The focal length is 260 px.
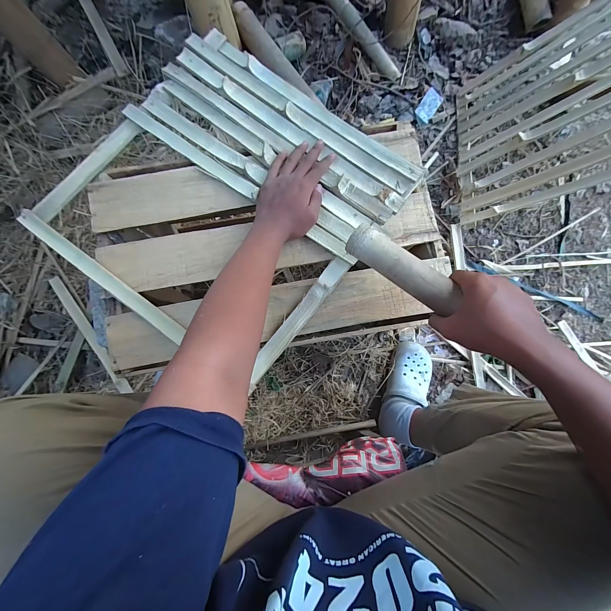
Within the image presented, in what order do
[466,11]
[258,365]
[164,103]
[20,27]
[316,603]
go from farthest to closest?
[466,11] > [20,27] > [164,103] > [258,365] > [316,603]

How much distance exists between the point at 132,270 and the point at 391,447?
1.967 feet

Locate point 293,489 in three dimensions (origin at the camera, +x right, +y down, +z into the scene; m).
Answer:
(-0.022, 0.338, 0.479)

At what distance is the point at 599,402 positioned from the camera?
23.0 centimetres

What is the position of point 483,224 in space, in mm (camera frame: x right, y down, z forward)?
(541, -245, 793)

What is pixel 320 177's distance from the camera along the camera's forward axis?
439mm

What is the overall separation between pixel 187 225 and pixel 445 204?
789mm

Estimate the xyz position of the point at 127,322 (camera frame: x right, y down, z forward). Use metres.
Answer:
(-0.290, 0.028, 0.426)

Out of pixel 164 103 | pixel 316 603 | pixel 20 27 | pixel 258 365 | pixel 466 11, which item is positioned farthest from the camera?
pixel 466 11

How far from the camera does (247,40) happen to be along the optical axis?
2.634 ft

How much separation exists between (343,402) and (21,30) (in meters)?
1.320

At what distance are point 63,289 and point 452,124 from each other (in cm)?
130.6

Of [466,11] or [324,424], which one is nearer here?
[324,424]

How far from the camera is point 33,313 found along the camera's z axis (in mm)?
779

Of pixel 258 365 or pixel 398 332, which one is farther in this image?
pixel 398 332

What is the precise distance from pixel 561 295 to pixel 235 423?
98.3 cm

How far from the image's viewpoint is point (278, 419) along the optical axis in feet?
2.394

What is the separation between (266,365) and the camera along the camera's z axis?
0.418m

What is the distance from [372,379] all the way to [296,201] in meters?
0.541

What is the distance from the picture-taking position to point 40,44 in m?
0.728

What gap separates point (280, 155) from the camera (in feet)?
1.463

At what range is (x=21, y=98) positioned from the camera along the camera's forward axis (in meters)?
0.782

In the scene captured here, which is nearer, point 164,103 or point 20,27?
point 164,103
